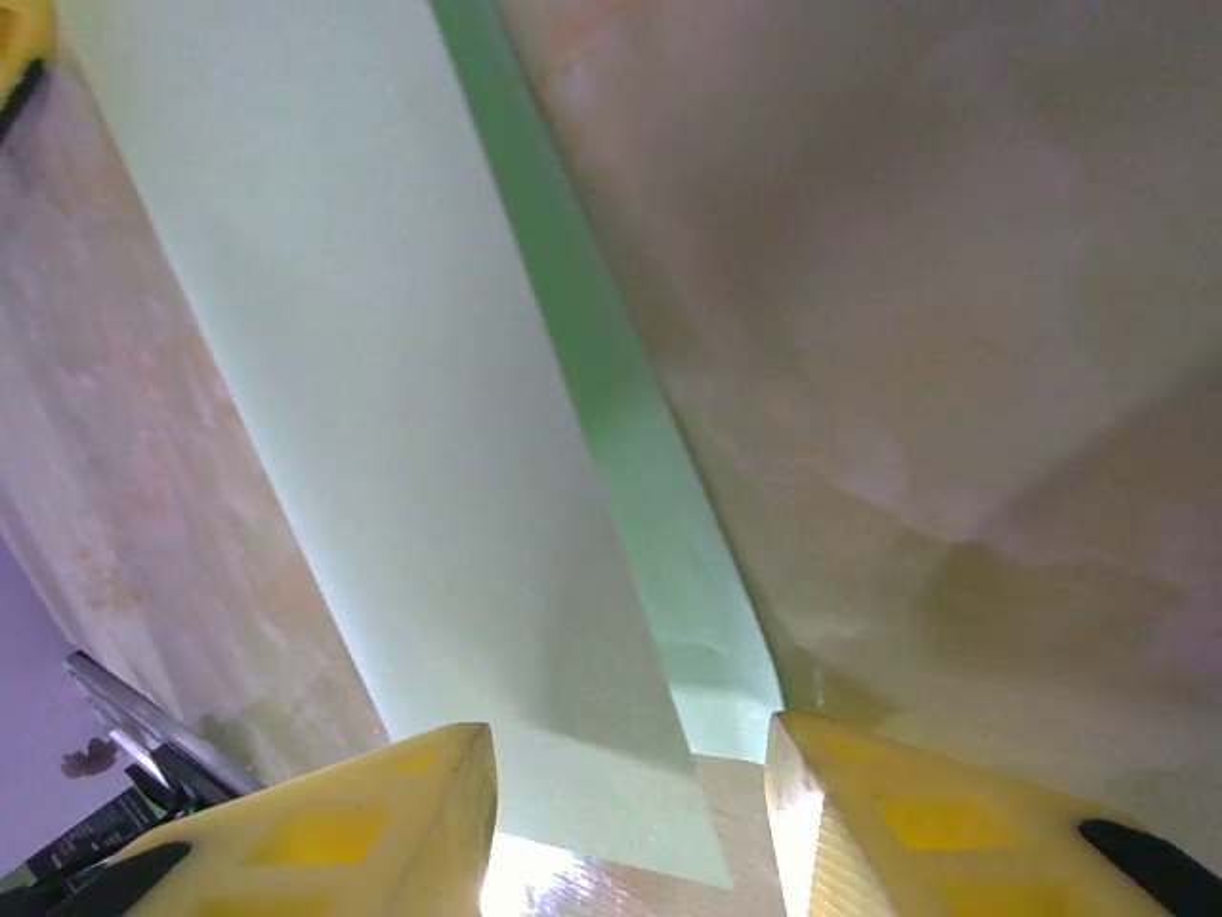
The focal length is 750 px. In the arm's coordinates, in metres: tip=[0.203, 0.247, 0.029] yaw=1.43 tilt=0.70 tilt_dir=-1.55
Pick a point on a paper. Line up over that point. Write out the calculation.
Paper: at (298, 144)
Spot straight below the gripper: (709, 667)
Offset right in the image ≈ -0.073 m
Offset up in the image ≈ 0.065 m
Image right, in the arm's axes = (cos(yaw), sin(yaw)) = (cos(1.43), sin(1.43)) = (0.140, 0.990)
Image up, in the arm's axes = (-sin(yaw), cos(yaw)) = (-0.990, 0.140)
Move = offset right × image right + offset up × image up = -0.073 × (0.140, 0.990) + 0.065 × (-0.990, 0.140) = (-0.075, -0.063) m
New position = tip + move = (0.203, 0.247) + (-0.075, -0.063) = (0.128, 0.184) m
Length of the move = √((-0.075)² + (-0.063)²) = 0.098 m
Lined up to begin with (within 0.02 m)? 0.098 ≥ 0.02, so no
